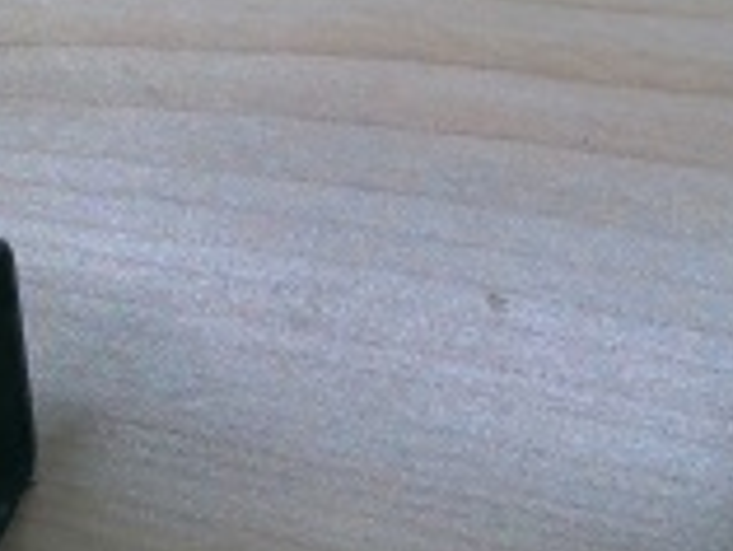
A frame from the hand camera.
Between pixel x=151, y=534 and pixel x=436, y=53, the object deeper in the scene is pixel x=436, y=53.
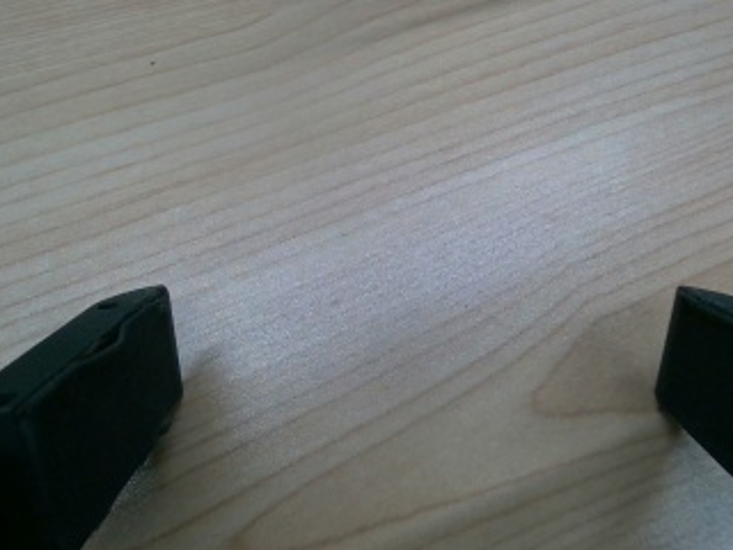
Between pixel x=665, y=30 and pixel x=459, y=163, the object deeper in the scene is pixel x=665, y=30.
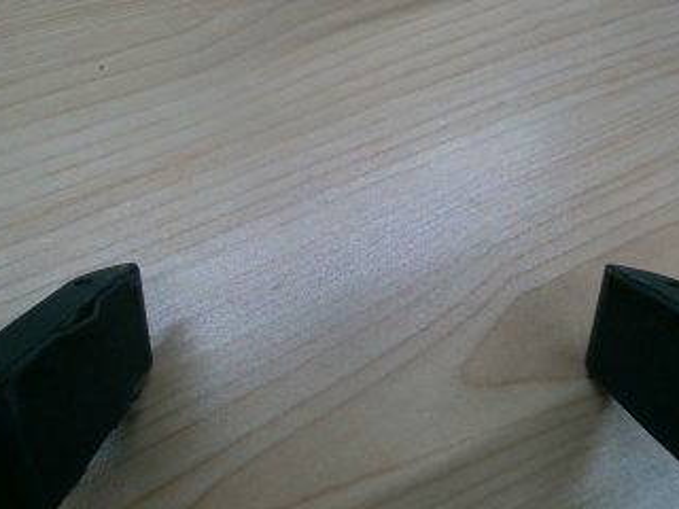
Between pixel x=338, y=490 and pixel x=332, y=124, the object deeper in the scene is pixel x=332, y=124.
